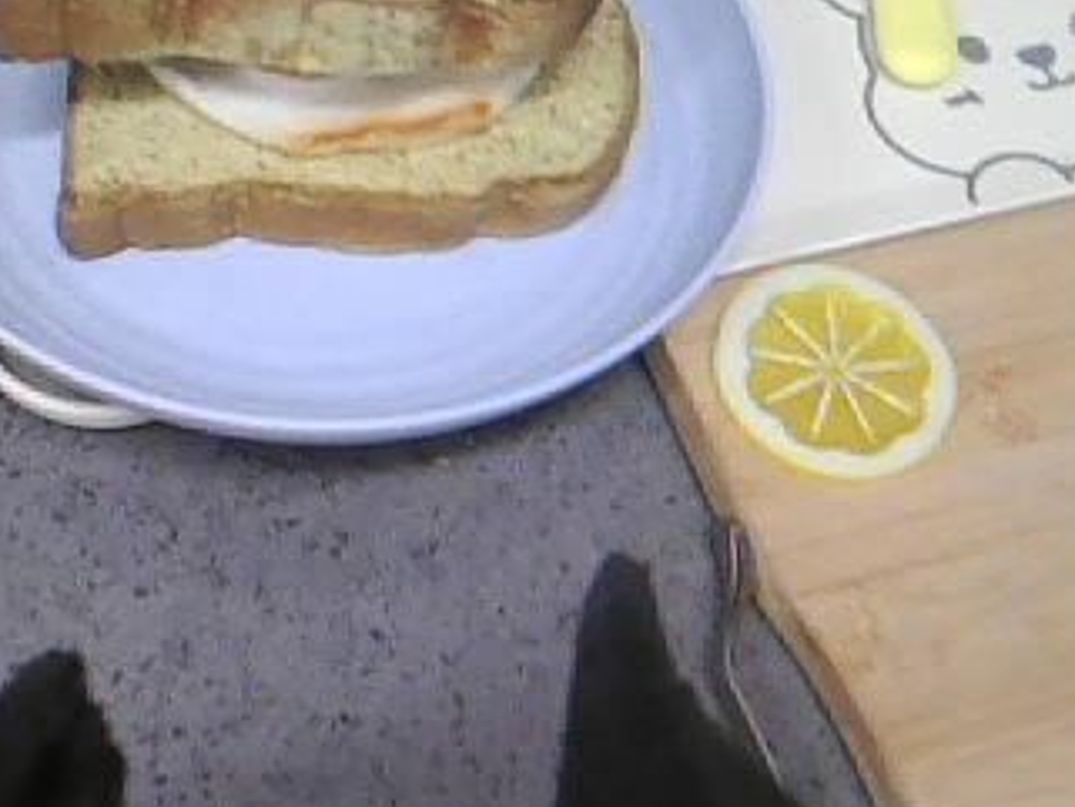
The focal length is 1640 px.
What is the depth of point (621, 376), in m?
0.41
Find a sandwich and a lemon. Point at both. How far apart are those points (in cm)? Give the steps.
Sandwich: pixel (336, 11), depth ≈ 35.7 cm
Lemon: pixel (832, 370), depth ≈ 38.7 cm
Difference in the image plane ≈ 13.9 cm
Depth difference = 38.7 - 35.7 = 3.0 cm
Total distance = sqrt(difference in the image plane^2 + depth difference^2) = sqrt(13.9^2 + 3.0^2) = 14.2 cm
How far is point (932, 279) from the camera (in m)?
0.41
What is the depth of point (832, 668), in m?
0.35
